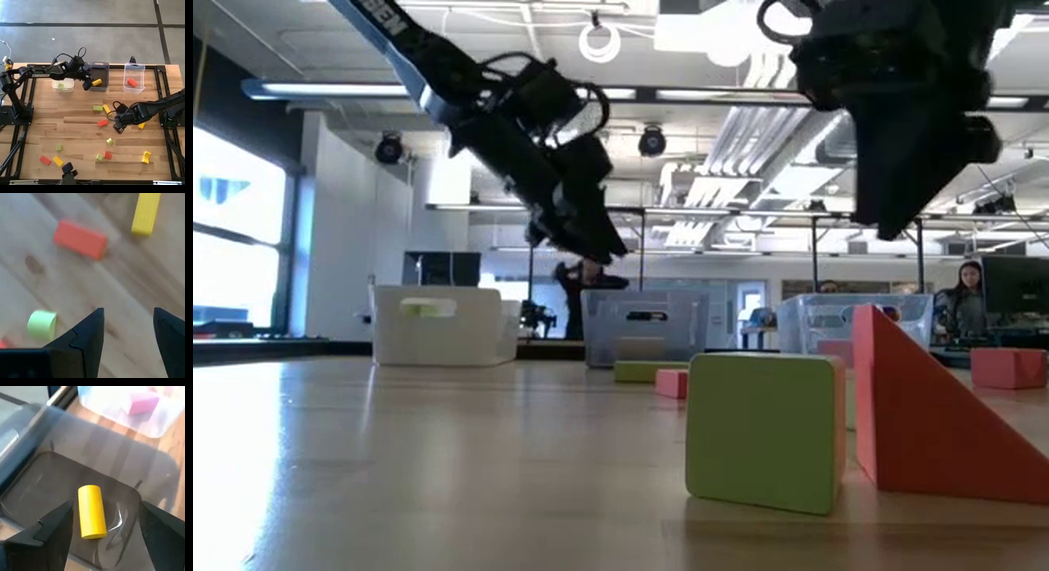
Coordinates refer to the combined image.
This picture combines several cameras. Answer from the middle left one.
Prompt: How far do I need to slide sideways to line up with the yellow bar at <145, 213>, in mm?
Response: Right 25 mm

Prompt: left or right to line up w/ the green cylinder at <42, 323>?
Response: Left

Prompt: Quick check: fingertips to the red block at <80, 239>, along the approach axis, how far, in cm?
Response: Approx. 11.2 cm

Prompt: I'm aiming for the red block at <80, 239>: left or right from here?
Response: Left

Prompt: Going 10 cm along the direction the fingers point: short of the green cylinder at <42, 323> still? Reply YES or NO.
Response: NO

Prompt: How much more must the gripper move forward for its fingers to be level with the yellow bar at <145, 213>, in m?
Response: Approx. 0.116 m

